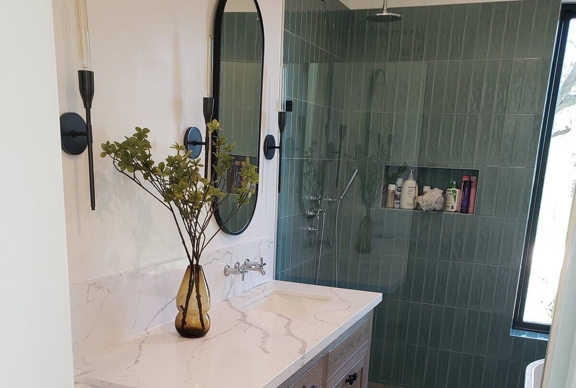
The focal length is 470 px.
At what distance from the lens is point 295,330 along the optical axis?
1554 millimetres

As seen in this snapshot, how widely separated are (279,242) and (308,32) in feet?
3.78

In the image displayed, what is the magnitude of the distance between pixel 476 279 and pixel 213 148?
2032 mm

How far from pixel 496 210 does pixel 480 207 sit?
92 millimetres

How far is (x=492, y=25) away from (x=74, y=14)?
249 centimetres

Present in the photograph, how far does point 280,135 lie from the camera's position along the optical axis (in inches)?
93.7

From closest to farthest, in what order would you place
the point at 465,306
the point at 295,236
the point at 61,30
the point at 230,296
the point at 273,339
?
1. the point at 61,30
2. the point at 273,339
3. the point at 230,296
4. the point at 295,236
5. the point at 465,306

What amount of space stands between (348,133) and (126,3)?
1.64 m

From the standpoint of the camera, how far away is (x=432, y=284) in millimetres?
3051

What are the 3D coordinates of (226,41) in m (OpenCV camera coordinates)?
(-0.24, -0.60, 1.83)

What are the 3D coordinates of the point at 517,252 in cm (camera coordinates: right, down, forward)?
(142, 36, 288)

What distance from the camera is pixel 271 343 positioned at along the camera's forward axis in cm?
143

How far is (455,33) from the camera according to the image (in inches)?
114

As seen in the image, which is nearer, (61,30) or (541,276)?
(61,30)

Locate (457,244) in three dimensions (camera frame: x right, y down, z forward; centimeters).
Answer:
(109, 32, 300)

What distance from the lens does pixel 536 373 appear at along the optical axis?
6.75 feet

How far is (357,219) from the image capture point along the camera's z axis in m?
2.73

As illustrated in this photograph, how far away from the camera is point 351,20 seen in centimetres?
302

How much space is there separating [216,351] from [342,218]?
4.90 ft

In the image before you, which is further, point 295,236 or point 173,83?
point 295,236

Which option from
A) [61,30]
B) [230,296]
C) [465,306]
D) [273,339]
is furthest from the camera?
[465,306]

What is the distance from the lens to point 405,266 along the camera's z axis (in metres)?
2.89
